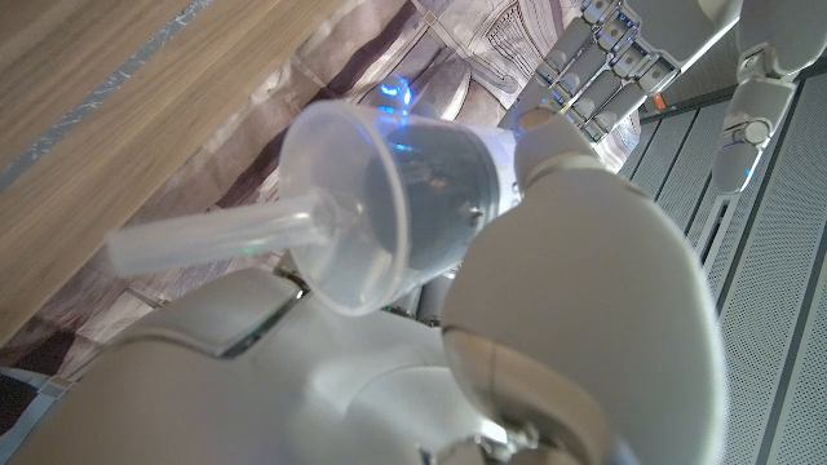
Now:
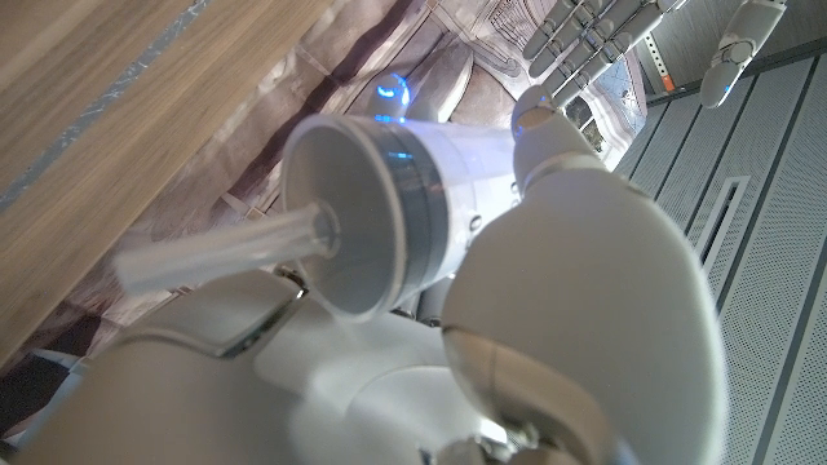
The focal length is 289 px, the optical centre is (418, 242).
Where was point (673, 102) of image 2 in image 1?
[665, 120]
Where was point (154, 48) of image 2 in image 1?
[138, 57]
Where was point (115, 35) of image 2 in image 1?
[93, 44]
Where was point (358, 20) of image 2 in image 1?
[356, 33]
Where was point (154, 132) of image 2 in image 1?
[138, 142]
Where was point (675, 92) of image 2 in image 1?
[666, 110]
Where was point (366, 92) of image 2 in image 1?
[363, 102]
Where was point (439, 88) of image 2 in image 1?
[437, 102]
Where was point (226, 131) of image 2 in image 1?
[217, 141]
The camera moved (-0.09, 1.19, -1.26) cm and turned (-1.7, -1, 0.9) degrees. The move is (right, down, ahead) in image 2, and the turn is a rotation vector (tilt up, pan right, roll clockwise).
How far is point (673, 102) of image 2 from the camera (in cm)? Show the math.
Same point in image 1: (665, 120)
Lens distortion: small, but non-square pixels can throw off triangulation
Estimated depth ≈ 183.3 cm
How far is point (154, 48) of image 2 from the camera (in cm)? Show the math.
Same point in image 1: (138, 57)
Lens distortion: small, but non-square pixels can throw off triangulation
Estimated depth ≈ 26.3 cm
